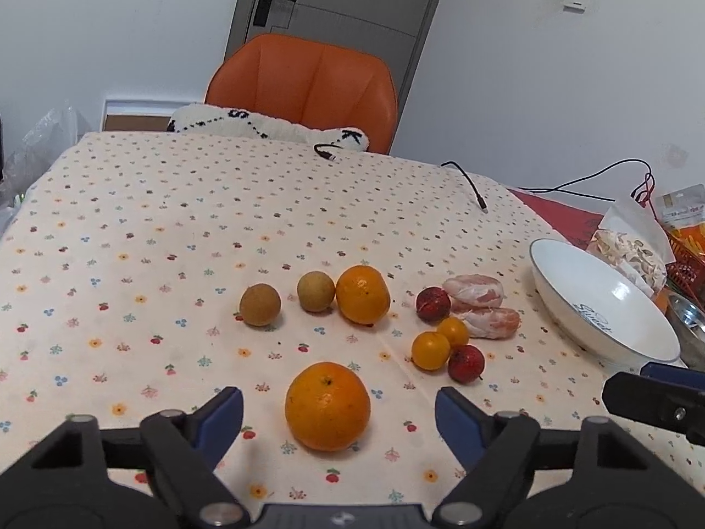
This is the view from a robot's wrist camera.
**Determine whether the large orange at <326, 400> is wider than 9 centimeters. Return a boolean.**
false

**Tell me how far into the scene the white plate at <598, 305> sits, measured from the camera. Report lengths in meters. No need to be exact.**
0.41 meters

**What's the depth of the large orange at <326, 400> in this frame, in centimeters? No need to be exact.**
18 centimeters

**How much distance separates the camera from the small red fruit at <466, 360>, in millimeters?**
252 millimeters

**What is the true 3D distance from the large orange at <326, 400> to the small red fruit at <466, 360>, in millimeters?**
112 millimeters

